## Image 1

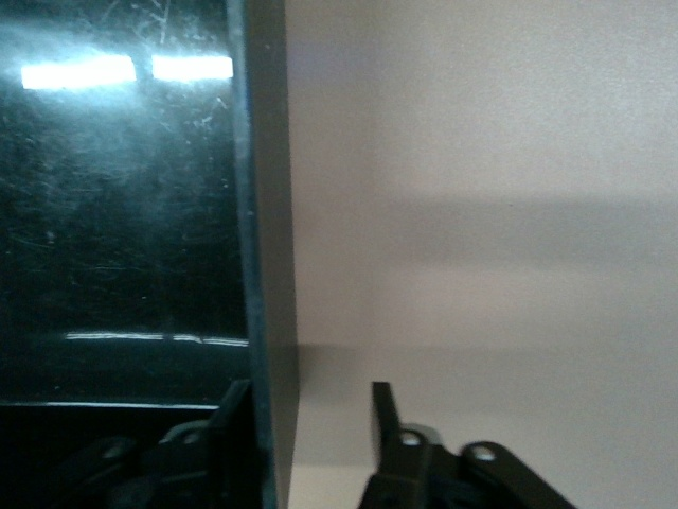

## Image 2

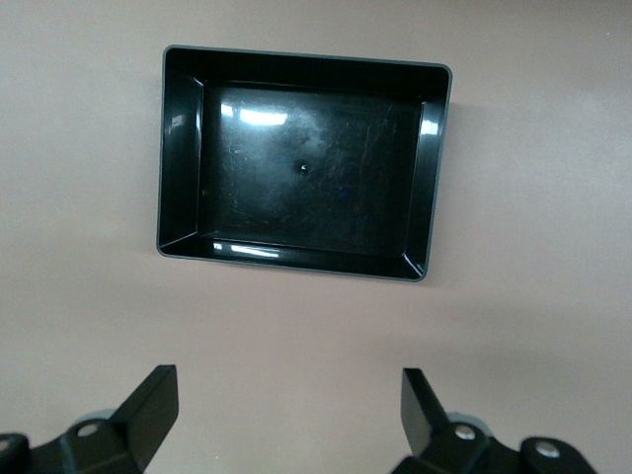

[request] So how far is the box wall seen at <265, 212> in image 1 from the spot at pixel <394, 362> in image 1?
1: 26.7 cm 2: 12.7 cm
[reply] 2
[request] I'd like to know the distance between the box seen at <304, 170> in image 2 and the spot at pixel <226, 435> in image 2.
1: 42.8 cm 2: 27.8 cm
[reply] 1
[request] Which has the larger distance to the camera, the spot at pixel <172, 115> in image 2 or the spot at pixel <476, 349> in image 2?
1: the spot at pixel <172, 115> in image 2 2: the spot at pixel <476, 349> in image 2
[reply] 2
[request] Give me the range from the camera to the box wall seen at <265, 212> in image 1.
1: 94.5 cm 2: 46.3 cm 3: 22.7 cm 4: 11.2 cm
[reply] 4
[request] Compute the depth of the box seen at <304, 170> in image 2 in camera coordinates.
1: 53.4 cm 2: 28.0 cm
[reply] 1
